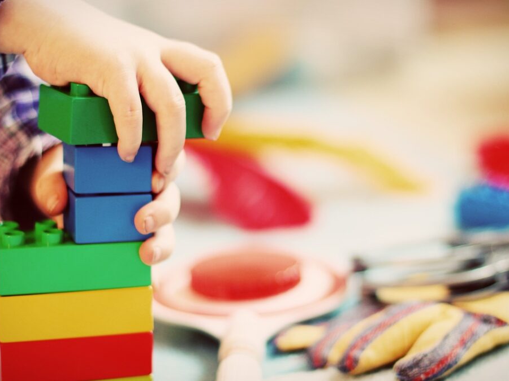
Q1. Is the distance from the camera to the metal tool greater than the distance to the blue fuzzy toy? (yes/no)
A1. no

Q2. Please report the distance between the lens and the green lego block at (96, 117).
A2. approx. 42.0 centimetres

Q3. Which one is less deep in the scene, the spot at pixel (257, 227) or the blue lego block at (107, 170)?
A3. the blue lego block at (107, 170)

